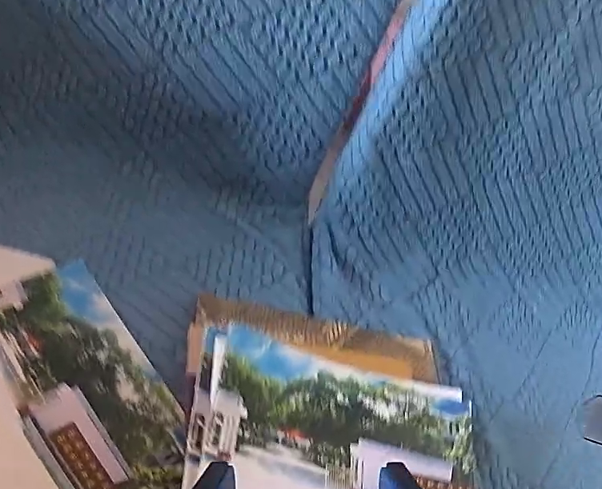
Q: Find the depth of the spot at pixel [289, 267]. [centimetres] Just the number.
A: 49.0
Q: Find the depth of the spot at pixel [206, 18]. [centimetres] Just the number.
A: 43.0
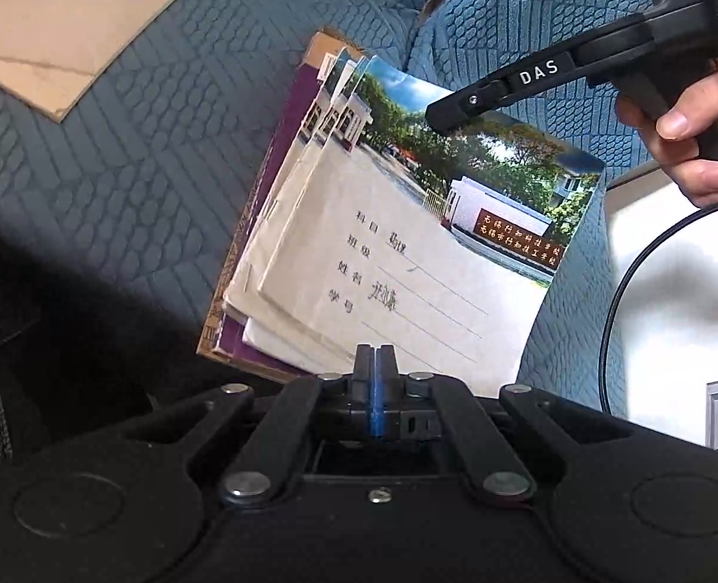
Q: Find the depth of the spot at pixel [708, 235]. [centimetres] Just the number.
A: 48.7
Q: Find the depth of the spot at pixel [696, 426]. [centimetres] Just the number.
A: 42.0
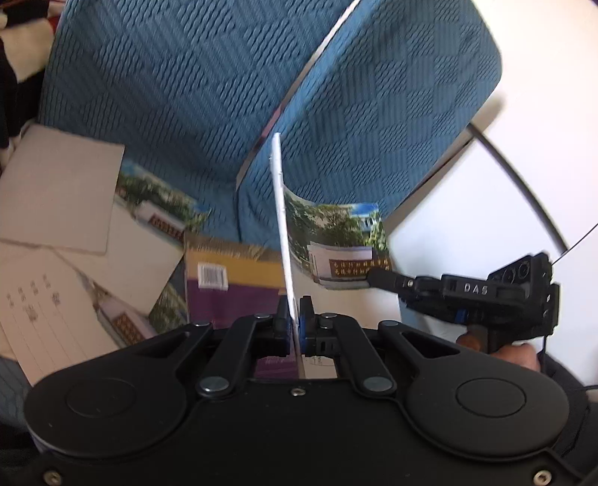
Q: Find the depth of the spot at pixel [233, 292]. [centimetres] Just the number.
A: 30.1
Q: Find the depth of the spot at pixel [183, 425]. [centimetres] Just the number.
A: 4.5
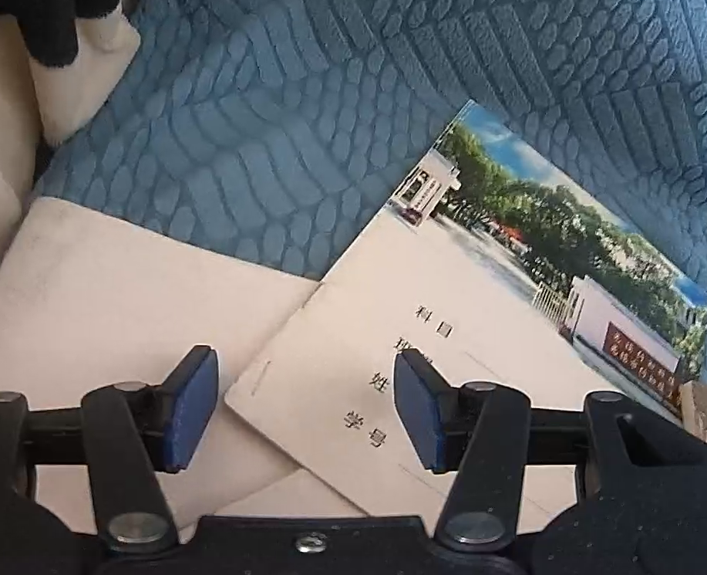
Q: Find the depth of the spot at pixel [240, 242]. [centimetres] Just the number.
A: 19.9
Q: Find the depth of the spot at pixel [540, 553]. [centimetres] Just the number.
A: 5.9
